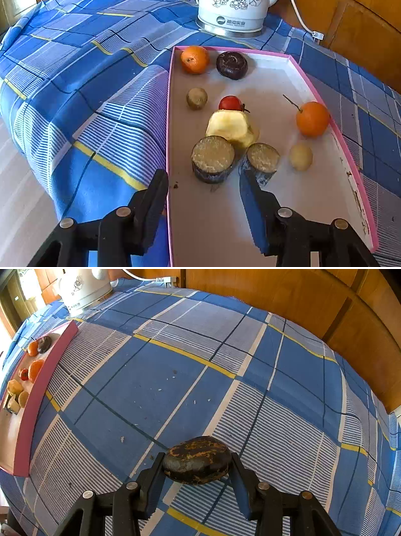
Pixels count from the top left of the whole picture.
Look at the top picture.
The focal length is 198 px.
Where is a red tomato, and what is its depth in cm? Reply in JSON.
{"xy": [231, 102], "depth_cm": 20.8}
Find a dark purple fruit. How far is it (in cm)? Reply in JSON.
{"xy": [231, 65], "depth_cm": 25.6}
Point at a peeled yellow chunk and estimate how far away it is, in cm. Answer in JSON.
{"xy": [231, 125], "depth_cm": 17.3}
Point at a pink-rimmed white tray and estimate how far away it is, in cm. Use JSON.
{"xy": [220, 241], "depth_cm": 13.8}
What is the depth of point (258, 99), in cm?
24.9
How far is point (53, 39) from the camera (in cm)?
34.5
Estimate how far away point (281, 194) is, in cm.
16.8
